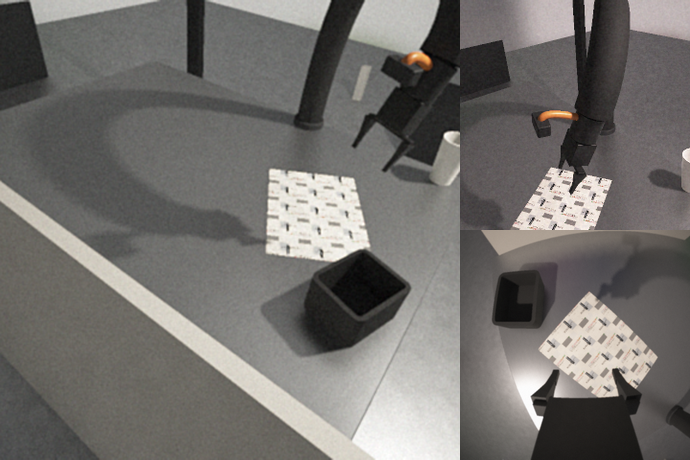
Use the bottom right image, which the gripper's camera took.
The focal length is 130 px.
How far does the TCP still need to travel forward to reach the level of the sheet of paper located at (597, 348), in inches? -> 7.2 in
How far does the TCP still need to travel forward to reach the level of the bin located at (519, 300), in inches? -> 7.7 in
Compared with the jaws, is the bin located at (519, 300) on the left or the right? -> left
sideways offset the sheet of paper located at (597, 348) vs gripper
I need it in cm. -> 3.5 cm to the right
